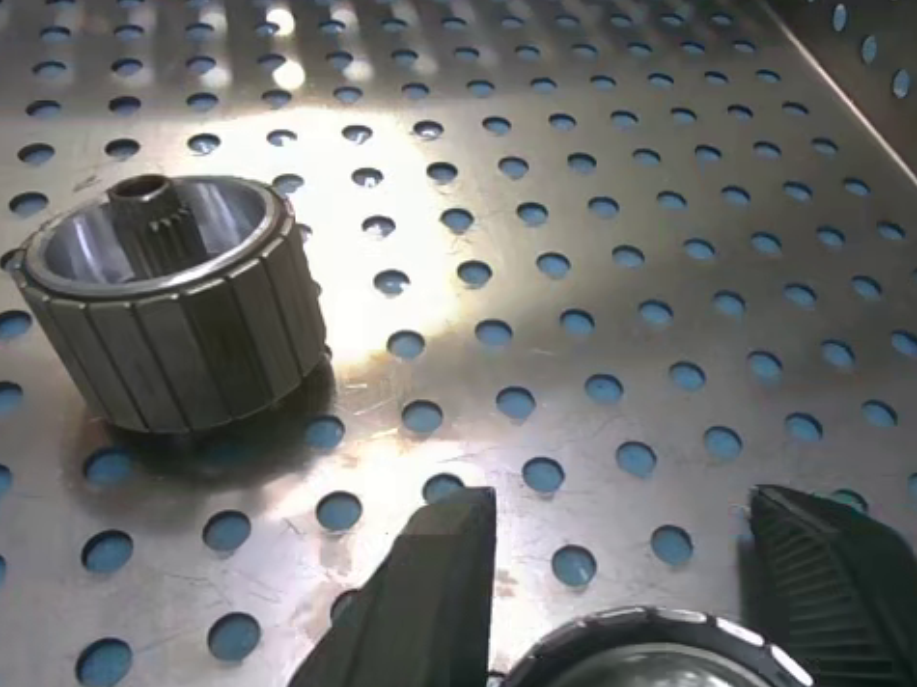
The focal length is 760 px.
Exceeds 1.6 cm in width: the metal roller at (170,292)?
yes
